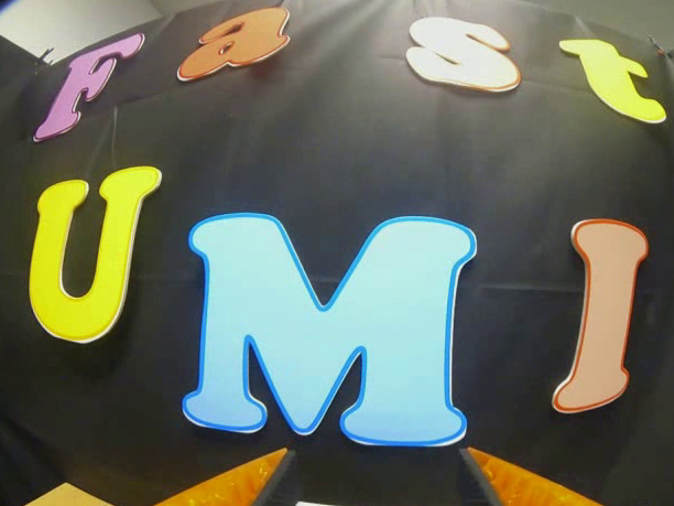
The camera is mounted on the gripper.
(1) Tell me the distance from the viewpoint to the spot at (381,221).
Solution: About 394 millimetres from the camera.
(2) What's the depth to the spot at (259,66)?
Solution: 485 millimetres.
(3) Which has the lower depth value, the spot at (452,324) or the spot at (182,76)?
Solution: Pretty sure it's the spot at (452,324).
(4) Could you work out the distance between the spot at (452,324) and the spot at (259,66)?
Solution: ~516 millimetres
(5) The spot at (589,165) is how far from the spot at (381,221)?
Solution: They're about 314 millimetres apart.
